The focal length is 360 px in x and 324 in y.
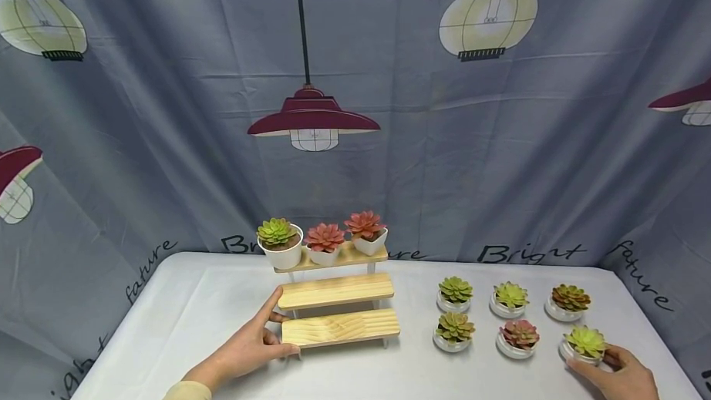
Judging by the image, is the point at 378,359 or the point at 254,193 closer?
the point at 378,359

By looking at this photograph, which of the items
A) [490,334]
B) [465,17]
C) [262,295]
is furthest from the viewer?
[262,295]

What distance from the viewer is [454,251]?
0.783 metres

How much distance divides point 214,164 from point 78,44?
249 millimetres

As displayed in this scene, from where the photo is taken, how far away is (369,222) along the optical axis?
23.21 inches

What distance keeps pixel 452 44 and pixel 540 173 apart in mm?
295

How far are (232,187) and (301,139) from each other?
0.182 m

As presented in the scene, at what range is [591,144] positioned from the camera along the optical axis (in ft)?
1.985

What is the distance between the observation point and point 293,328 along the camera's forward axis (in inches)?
23.41

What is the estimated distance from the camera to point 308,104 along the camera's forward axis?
550 millimetres

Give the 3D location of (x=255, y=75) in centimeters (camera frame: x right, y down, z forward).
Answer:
(-14.1, -19.2, 51.8)

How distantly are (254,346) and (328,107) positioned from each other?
41.5cm

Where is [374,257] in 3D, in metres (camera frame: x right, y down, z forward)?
(0.032, 0.111, 0.623)

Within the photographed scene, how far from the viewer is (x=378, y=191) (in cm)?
67.9

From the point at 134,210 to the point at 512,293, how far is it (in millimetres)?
755

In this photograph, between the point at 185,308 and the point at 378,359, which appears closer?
the point at 378,359

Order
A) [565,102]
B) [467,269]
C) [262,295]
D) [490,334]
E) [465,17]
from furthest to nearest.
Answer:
1. [467,269]
2. [262,295]
3. [490,334]
4. [565,102]
5. [465,17]

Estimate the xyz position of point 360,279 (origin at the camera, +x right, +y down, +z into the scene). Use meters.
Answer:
(0.008, 0.157, 0.632)

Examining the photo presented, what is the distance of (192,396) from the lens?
422 mm

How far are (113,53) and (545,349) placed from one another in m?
0.843

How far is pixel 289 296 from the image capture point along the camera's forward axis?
0.601 meters

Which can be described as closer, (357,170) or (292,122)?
(292,122)

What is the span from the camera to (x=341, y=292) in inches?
24.01
